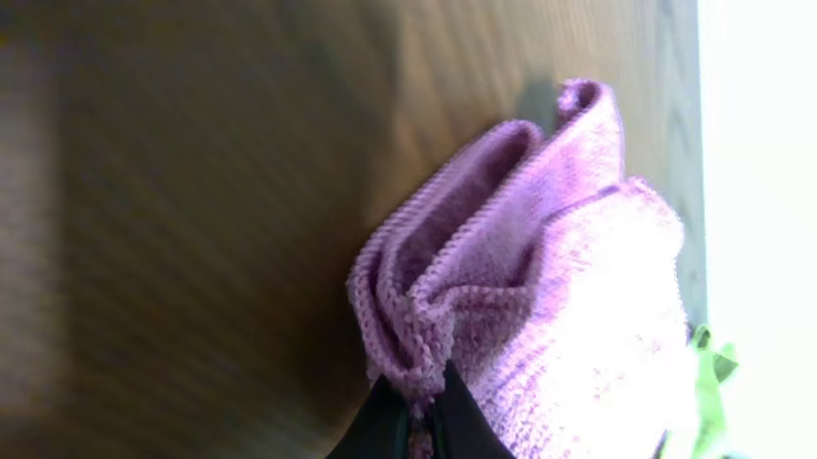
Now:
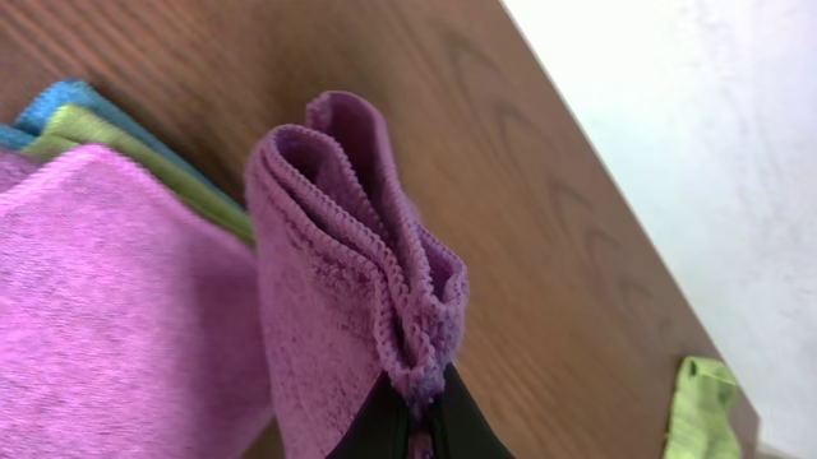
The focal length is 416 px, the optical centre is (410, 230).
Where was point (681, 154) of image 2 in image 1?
out of view
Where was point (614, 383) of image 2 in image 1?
hidden
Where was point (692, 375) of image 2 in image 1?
[701, 347]
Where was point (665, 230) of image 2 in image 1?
[729, 152]
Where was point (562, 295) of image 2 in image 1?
hidden
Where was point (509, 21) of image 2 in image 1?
out of view
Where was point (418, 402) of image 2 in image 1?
on the gripper
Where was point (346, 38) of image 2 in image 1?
out of view
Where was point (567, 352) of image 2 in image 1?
hidden
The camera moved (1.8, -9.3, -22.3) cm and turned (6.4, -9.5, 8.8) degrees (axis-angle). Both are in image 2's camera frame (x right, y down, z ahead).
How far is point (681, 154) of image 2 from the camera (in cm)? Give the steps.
In image 1: out of view, so can't triangulate
Depth ≈ 51.0 cm
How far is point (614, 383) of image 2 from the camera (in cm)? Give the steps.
In image 1: hidden, so can't triangulate
Depth ≈ 53.0 cm
